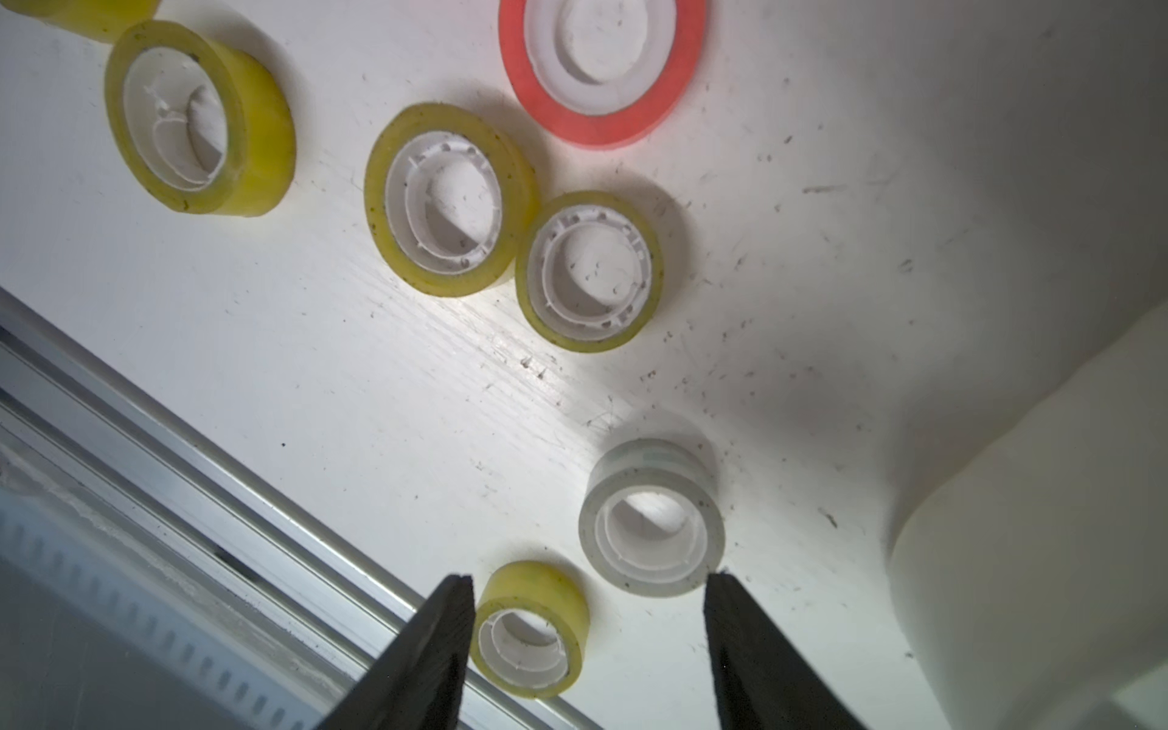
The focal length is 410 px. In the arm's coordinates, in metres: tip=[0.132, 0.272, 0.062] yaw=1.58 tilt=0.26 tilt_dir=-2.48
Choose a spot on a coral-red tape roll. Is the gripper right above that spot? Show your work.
Coral-red tape roll: pixel (603, 62)
Going straight down, the gripper lands at: (604, 500)
Offset right in the picture ≈ -0.004 m
Offset up in the picture ≈ 0.119 m
Picture right, in the arm's axes = (cos(yaw), sin(yaw)) = (cos(1.58), sin(1.58)) = (-0.009, 1.000)
Picture up, in the arm's axes = (-sin(yaw), cos(yaw)) = (-1.000, -0.009)
Move = offset right × picture right + offset up × picture up = -0.004 × (-0.009, 1.000) + 0.119 × (-1.000, -0.009) = (-0.119, -0.005) m
Goal = tip + move = (0.132, 0.272) + (-0.119, -0.005) = (0.013, 0.267) m
Distance to move = √((-0.119)² + (-0.005)²) = 0.119 m
Lined up (within 0.02 m)? 0.119 ≥ 0.02, so no
